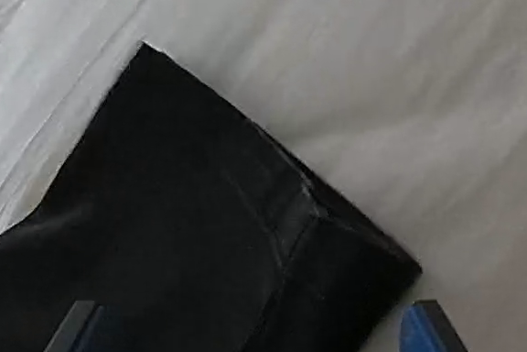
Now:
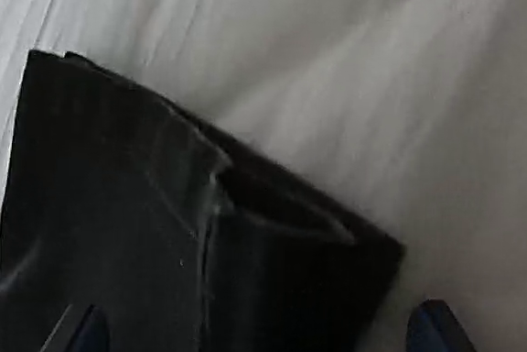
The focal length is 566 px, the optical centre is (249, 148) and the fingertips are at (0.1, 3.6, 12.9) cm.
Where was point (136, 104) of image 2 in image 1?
[229, 118]
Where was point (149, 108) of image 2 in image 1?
[242, 126]
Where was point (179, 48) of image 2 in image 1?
[270, 84]
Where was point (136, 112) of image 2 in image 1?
[227, 124]
